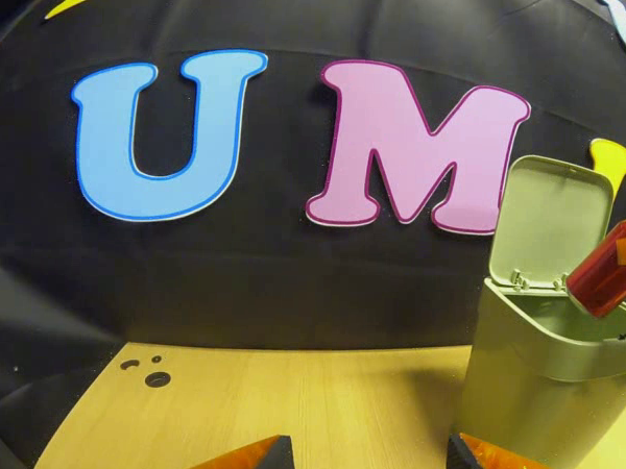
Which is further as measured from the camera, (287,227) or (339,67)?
(287,227)

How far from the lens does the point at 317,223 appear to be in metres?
0.525

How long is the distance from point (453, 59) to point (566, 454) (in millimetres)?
664

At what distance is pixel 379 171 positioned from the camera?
501mm

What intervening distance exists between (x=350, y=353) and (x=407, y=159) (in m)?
0.455

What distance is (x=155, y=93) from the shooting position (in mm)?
428

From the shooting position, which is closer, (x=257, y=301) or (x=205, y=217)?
(x=205, y=217)

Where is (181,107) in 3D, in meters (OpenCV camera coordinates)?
(-0.200, -0.220, 0.441)

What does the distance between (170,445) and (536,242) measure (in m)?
0.628

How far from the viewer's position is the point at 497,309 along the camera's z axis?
1.076 feet

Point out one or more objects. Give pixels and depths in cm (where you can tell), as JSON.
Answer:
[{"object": "red pop can", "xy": [603, 273]}, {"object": "pale green bin", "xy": [548, 383], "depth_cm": 22.0}, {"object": "wooden table", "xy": [323, 409], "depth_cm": 48.2}]

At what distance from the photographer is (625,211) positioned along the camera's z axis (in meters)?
0.495

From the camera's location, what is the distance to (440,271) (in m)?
0.560

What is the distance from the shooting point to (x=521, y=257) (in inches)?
15.05

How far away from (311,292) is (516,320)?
36.8 centimetres

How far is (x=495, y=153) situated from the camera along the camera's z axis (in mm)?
480

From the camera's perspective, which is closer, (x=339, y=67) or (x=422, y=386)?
(x=339, y=67)

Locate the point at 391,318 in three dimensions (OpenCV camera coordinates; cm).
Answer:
(14.9, 18.0, 60.4)
